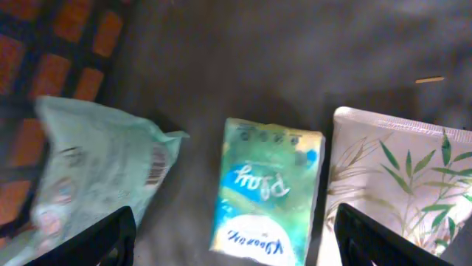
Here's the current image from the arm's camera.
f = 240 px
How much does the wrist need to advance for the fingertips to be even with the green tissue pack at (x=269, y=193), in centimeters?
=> approximately 2.5 cm
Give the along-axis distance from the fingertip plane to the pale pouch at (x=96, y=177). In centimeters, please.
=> approximately 2.5 cm
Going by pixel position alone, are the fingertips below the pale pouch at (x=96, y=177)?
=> yes
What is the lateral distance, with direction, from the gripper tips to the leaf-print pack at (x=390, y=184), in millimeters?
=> 76 mm to the right
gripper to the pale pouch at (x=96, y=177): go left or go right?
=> left
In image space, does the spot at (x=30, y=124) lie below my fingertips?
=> no
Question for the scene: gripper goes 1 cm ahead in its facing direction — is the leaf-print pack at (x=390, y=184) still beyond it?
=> yes
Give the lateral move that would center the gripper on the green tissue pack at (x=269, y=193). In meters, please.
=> 0.017 m to the right
